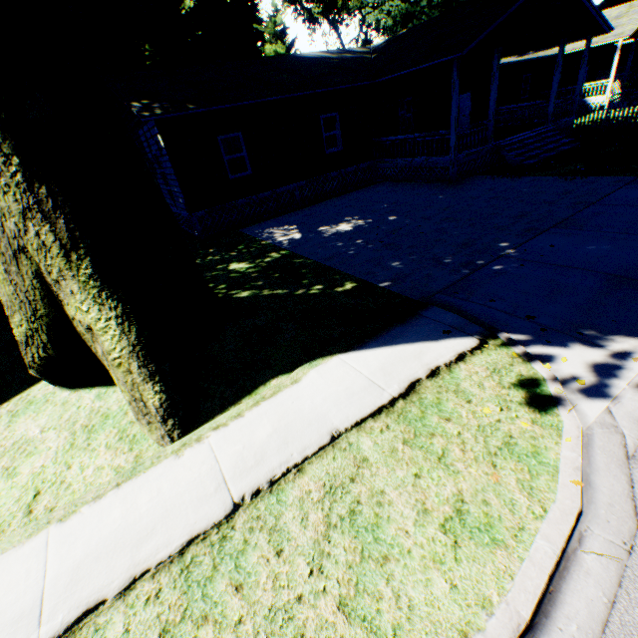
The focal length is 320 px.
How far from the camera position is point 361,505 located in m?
3.07

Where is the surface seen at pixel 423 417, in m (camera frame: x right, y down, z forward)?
(1.24, 1.17, 3.80)

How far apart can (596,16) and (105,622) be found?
2456cm

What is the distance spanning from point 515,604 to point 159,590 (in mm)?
2856

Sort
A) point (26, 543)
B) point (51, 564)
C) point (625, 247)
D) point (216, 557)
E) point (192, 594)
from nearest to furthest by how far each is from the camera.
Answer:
1. point (192, 594)
2. point (216, 557)
3. point (51, 564)
4. point (26, 543)
5. point (625, 247)

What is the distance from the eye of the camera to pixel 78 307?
15.1 feet

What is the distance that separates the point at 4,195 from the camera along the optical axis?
13.9ft

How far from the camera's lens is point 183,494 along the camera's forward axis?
11.5ft

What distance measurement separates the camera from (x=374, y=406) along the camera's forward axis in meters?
4.08

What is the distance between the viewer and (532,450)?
322cm

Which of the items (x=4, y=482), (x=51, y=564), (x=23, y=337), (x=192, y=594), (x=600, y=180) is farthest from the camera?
(x=600, y=180)

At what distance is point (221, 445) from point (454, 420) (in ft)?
9.28

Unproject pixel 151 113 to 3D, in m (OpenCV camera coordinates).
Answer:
(-5.48, -6.72, 10.41)

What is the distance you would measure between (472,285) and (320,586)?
5577mm

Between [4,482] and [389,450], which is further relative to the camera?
[4,482]

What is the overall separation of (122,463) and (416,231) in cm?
894

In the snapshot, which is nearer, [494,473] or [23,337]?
[494,473]

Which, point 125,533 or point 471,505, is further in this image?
point 125,533

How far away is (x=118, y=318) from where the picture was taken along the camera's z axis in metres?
4.43

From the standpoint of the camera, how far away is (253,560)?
2838mm

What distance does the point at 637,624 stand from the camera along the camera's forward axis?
2.18m

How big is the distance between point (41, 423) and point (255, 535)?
4.47m

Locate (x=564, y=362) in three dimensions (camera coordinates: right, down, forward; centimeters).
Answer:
(324, 57, 421)
